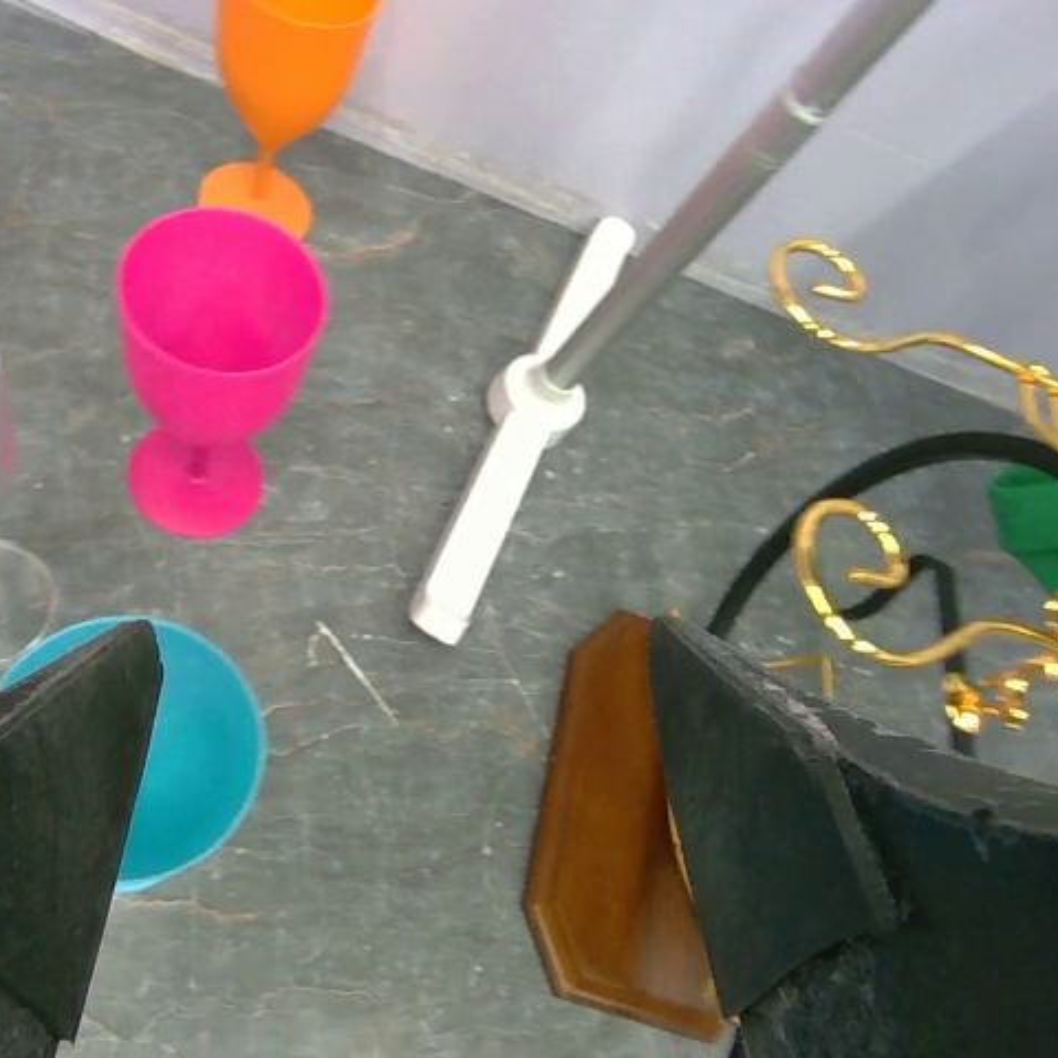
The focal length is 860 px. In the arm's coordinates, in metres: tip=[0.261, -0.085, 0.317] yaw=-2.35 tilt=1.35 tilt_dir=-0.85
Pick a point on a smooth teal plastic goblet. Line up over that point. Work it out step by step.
Smooth teal plastic goblet: at (206, 750)
Spot straight below the gripper: (259, 781)
Error right in the image ≈ -0.015 m
Error up in the image ≈ 0.014 m
Image right, in the arm's axes = (cos(yaw), sin(yaw)) = (cos(-2.35), sin(-2.35)) = (-0.703, -0.711)
Image up, in the arm's axes = (-sin(yaw), cos(yaw)) = (0.711, -0.703)
Move = error right · image right + error up · image up = -0.015 · (-0.703, -0.711) + 0.014 · (0.711, -0.703) = (0.020, 0.001) m
New position = tip + move = (0.261, -0.085) + (0.020, 0.001) = (0.281, -0.084) m
Distance to move = √(0.020² + 0.001²) = 0.02002 m
Lined up already (within 0.02 m)? 0.02002 ≥ 0.02, so no
